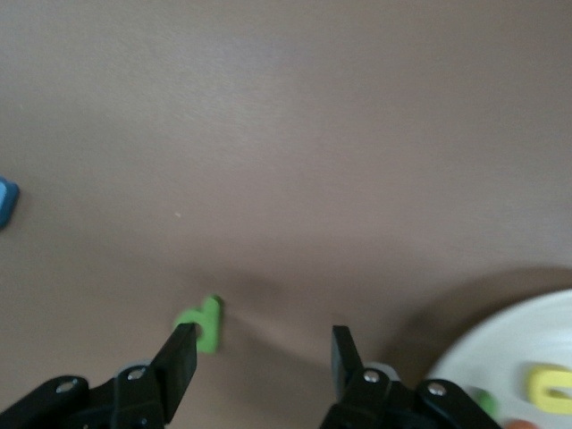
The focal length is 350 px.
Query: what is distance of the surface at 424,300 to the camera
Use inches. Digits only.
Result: 7.6
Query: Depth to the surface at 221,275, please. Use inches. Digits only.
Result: 7.8
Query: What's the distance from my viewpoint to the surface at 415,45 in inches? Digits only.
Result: 7.3
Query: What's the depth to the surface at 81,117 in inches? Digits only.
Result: 7.8
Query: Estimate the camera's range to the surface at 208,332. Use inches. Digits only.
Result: 7.6
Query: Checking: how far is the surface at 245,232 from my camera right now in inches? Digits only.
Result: 7.8
